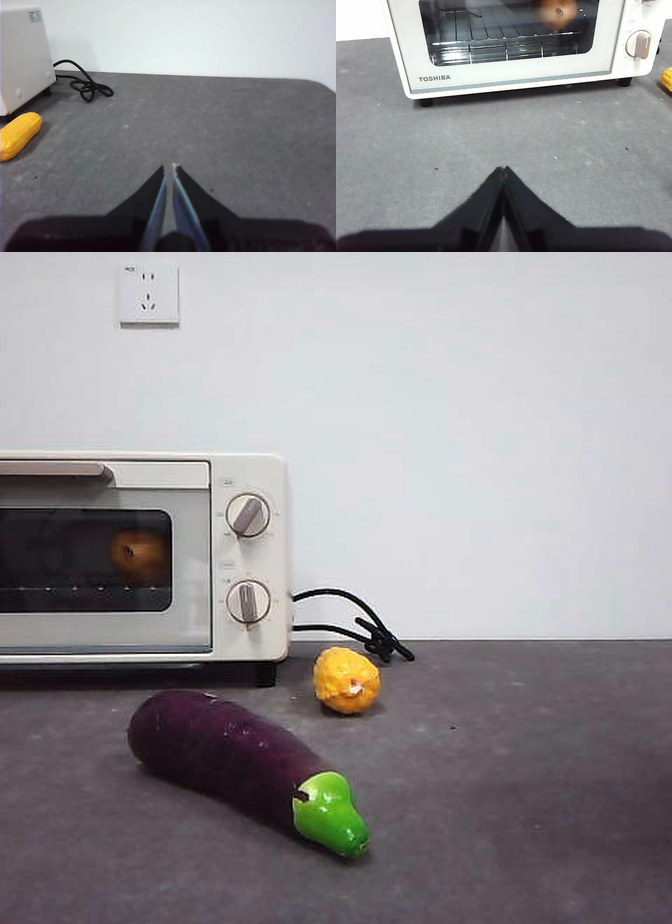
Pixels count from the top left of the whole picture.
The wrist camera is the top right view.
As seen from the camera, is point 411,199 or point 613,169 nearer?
point 411,199

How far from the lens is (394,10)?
30.9 cm

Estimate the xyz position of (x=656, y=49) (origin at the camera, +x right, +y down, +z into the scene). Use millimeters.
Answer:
(216, -109, 387)

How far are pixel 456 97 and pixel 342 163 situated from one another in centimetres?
18.2

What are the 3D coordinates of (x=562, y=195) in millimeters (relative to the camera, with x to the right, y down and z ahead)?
(56, 67, 263)

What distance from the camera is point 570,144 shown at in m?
0.324

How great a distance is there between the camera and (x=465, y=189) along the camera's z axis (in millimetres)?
274

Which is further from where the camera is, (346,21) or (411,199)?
(346,21)

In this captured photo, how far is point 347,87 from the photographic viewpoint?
466 mm

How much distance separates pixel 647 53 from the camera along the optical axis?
1.217 ft

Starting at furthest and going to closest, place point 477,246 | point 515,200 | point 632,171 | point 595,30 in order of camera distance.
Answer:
1. point 595,30
2. point 632,171
3. point 515,200
4. point 477,246

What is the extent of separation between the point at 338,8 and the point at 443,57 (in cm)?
47.6

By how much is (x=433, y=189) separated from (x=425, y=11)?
20.3 centimetres

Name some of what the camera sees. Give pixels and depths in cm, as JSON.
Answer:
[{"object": "oven", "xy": [509, 80], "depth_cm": 38.6}, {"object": "potato", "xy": [558, 10], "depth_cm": 34.4}, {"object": "grey table", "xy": [396, 149], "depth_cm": 32.6}]

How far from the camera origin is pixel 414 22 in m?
0.321

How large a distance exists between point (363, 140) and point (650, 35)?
40.4 centimetres

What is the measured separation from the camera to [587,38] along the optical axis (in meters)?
0.369

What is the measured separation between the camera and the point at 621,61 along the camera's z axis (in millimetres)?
390
